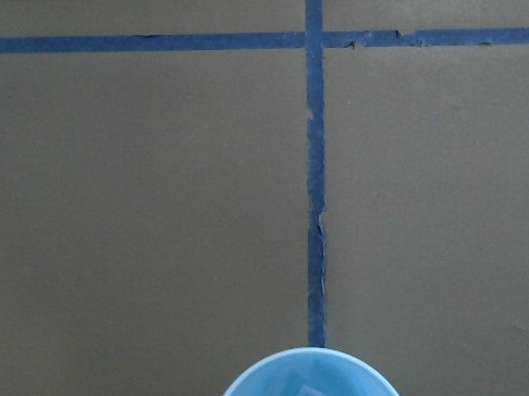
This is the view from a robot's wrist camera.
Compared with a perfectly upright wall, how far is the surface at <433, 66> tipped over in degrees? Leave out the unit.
90

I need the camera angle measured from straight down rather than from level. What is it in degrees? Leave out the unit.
12

